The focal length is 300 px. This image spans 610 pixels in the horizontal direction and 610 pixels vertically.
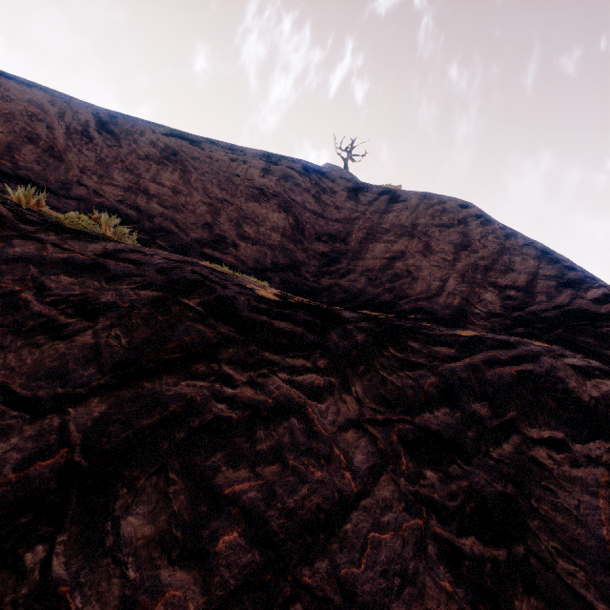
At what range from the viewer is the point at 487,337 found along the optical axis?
4.56m

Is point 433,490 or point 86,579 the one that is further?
point 433,490

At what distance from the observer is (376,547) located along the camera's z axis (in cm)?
219

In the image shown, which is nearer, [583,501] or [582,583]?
[582,583]

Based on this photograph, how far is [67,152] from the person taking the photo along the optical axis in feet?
22.8

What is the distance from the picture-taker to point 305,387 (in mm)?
3307

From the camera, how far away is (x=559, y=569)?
2.35 m

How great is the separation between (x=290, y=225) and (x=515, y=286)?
239 inches

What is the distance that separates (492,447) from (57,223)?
626 cm

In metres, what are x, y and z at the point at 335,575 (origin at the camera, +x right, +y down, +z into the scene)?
(0.20, 1.77, 2.00)

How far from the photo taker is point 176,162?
861 centimetres

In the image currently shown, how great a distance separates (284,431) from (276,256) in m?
5.87

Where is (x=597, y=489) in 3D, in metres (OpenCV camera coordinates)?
(2.76, 1.74, 2.88)

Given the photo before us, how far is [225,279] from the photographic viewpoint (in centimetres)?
477

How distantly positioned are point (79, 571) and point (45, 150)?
8.23m

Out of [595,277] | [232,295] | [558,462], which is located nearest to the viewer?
[558,462]

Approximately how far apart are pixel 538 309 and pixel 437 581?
6280mm

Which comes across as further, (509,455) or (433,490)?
(509,455)

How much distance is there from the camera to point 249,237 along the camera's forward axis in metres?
8.09

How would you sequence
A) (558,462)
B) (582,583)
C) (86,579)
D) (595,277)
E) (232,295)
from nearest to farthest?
(86,579)
(582,583)
(558,462)
(232,295)
(595,277)

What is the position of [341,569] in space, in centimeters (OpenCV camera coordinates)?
(24, 176, 204)

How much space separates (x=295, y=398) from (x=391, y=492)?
1171mm

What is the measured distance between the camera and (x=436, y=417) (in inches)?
131
